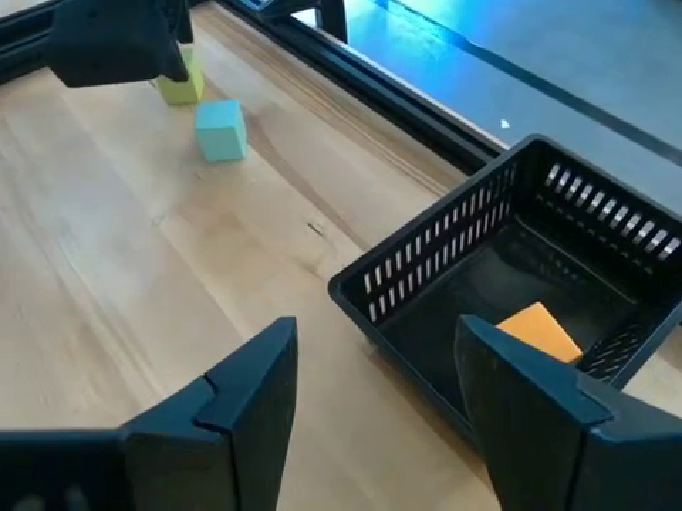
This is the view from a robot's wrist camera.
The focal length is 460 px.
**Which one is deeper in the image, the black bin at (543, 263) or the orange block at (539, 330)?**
I think the black bin.

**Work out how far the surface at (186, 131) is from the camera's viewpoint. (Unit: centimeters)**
The depth is 36.1 centimeters.

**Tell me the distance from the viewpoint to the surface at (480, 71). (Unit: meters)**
Somewhere near 1.865 meters.

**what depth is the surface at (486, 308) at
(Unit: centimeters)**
25.9 centimeters from the camera.

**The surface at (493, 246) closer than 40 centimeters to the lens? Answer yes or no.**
yes

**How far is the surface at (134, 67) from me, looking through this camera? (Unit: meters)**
It's 0.255 meters away.

